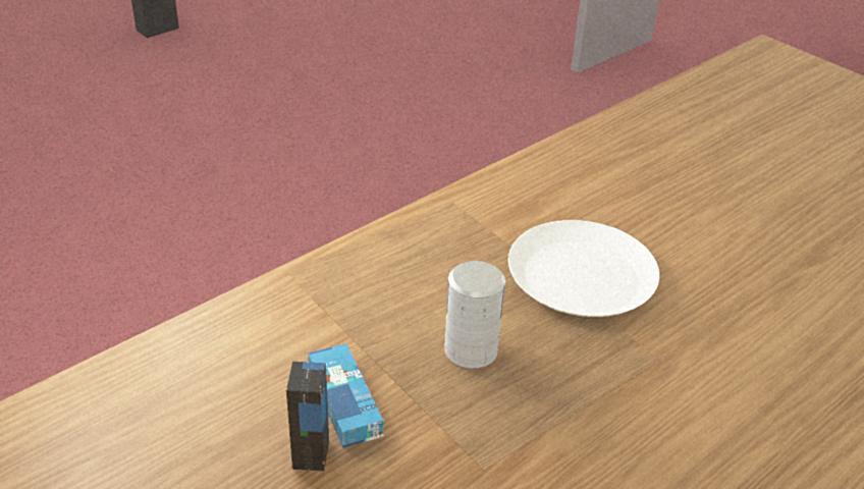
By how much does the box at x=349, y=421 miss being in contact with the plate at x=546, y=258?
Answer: 25.1 centimetres
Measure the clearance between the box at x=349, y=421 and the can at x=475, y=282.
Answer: 11.5 centimetres
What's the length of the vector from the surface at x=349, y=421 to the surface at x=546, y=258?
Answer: 41.6 centimetres
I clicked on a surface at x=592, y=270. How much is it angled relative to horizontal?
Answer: 0°
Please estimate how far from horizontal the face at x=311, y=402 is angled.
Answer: 90°
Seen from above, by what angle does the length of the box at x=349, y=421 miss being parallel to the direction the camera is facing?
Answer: 24°
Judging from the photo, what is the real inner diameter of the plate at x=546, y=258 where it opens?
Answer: 20.1 centimetres
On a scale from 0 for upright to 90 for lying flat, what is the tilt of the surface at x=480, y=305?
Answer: 0°
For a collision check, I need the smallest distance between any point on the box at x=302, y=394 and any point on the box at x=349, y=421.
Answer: 1.1 centimetres
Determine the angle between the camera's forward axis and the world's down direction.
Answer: 52°
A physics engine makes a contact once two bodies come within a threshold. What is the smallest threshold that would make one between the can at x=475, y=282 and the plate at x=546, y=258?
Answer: 8.3 centimetres
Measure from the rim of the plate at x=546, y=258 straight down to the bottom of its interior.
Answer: 1.9 centimetres
